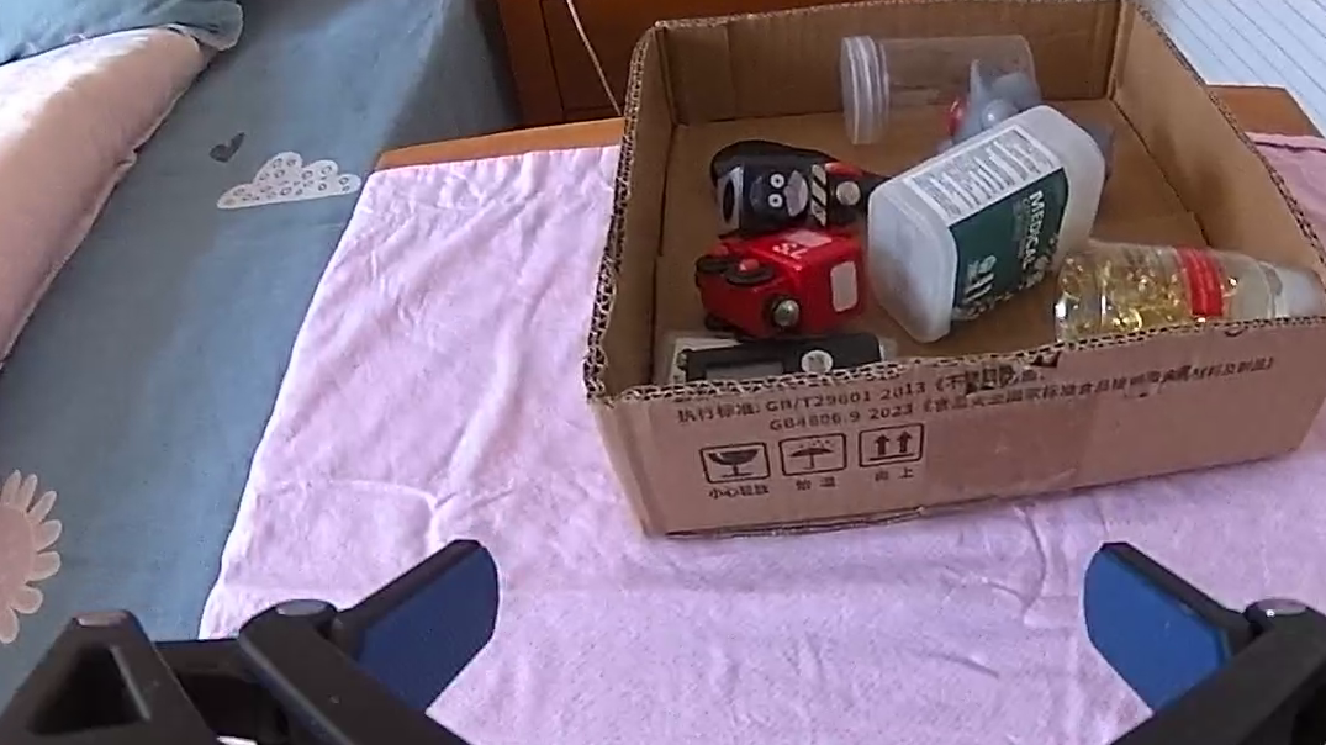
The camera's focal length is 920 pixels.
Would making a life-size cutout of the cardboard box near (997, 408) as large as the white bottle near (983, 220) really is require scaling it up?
no

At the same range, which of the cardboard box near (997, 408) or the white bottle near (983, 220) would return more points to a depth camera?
the cardboard box

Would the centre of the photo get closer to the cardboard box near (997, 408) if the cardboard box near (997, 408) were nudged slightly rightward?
no

